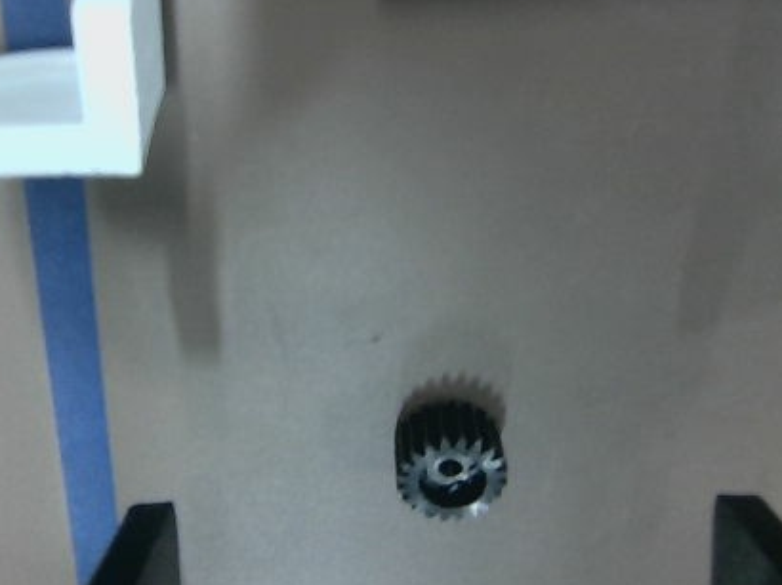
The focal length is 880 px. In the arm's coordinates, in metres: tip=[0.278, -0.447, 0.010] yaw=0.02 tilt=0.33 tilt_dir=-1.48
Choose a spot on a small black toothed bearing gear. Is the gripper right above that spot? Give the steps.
Small black toothed bearing gear: pixel (449, 444)
Where the gripper would land: (434, 475)
Offset right in the picture ≈ 0.003 m
Offset up in the picture ≈ 0.006 m
Picture right, in the arm's axes = (cos(yaw), sin(yaw)) = (cos(0.02), sin(0.02)) = (1.000, 0.020)
Picture up, in the arm's axes = (-sin(yaw), cos(yaw)) = (-0.020, 1.000)
Move = offset right × picture right + offset up × picture up = 0.003 × (1.000, 0.020) + 0.006 × (-0.020, 1.000) = (0.003, 0.006) m
New position = tip + move = (0.278, -0.447) + (0.003, 0.006) = (0.281, -0.441) m
Length of the move = √(0.003² + 0.006²) = 0.007 m
Lined up (within 0.02 m)? 0.007 < 0.02, so yes
